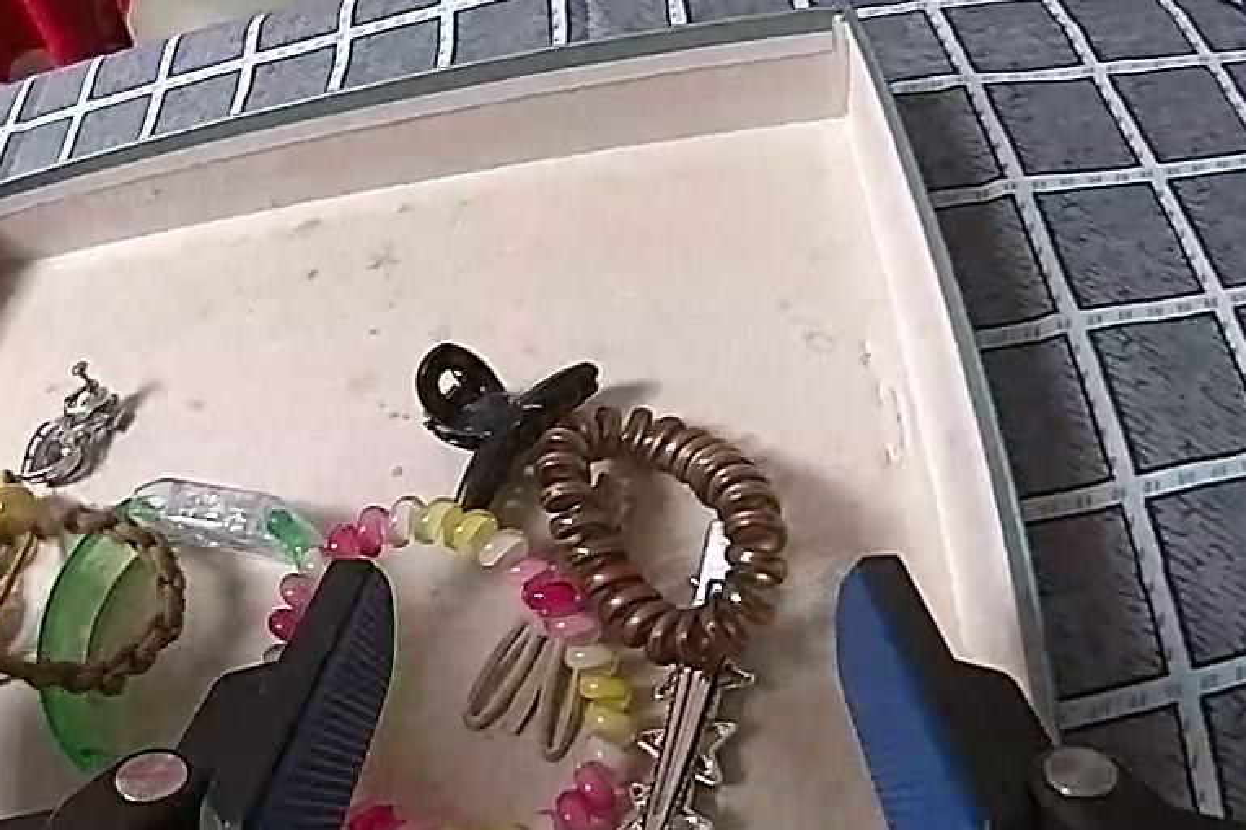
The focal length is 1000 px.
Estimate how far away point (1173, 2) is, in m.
0.27
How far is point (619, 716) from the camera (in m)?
0.17
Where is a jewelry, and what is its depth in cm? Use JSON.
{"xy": [704, 632], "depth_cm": 16.7}
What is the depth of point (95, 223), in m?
0.28
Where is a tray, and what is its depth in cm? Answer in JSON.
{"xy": [696, 214], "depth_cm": 24.8}
